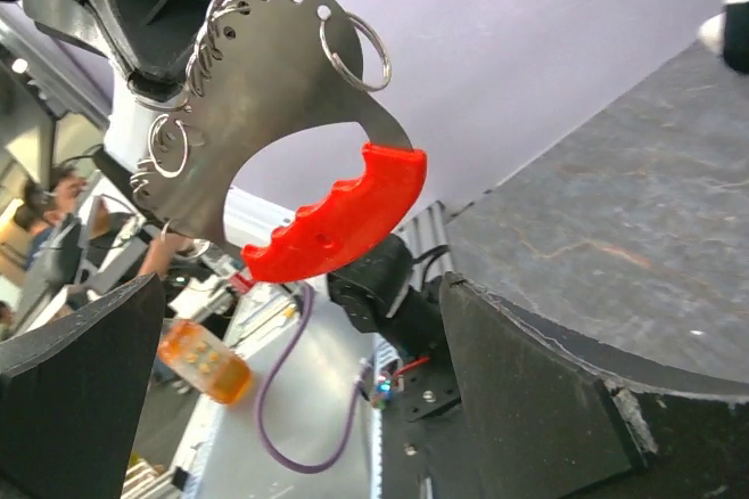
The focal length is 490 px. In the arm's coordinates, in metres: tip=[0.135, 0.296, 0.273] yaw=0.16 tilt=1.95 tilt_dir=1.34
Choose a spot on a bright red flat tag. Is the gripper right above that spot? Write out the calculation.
Bright red flat tag: at (339, 221)
Where the gripper would land: below the image
Error right in the image: about 0.016 m
Error up in the image: about 0.029 m
Image right, in the arm's axes = (cos(yaw), sin(yaw)) = (cos(0.16), sin(0.16)) = (0.987, 0.159)
Image up, in the arm's axes = (-sin(yaw), cos(yaw)) = (-0.159, 0.987)
Move = error right * image right + error up * image up = 0.016 * (0.987, 0.159) + 0.029 * (-0.159, 0.987) = (0.011, 0.031) m
New position = tip + move = (0.135, 0.296) + (0.011, 0.031) = (0.146, 0.327) m
Distance to move = sqrt(0.011^2 + 0.031^2) = 0.033 m
Lined up (within 0.02 m)? 0.033 >= 0.02, so no
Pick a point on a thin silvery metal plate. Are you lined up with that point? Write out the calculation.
Thin silvery metal plate: at (264, 100)
Where the gripper would land: below the image
Error right in the image: about 0.026 m
Error up in the image: about 0.031 m
Image right, in the arm's axes = (cos(yaw), sin(yaw)) = (cos(0.16), sin(0.16)) = (0.987, 0.159)
Image up, in the arm's axes = (-sin(yaw), cos(yaw)) = (-0.159, 0.987)
Move = error right * image right + error up * image up = 0.026 * (0.987, 0.159) + 0.031 * (-0.159, 0.987) = (0.021, 0.035) m
New position = tip + move = (0.135, 0.296) + (0.021, 0.035) = (0.156, 0.331) m
Distance to move = sqrt(0.021^2 + 0.035^2) = 0.041 m
Lined up (within 0.02 m)? 0.041 >= 0.02, so no
